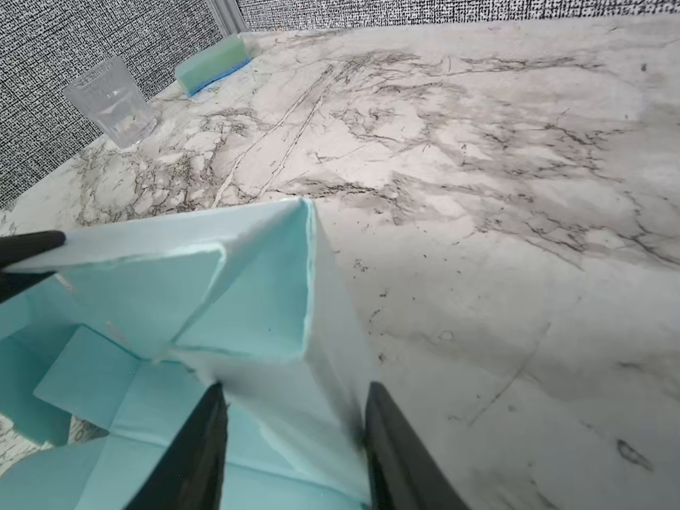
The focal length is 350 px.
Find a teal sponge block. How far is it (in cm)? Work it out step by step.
Pixel: (221, 58)
Endpoints: (179, 82), (245, 45)
Size in pixels = sqrt((245 - 179)^2 + (82 - 45)^2) = 76 px
Actual size ≈ 10.9 cm
Distance = focal length * actual size / size in pixels = 350 * 10.9 / 76 = 50.2 cm
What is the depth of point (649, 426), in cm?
11.4
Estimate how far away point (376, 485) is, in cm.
8.0
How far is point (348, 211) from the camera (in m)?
0.234
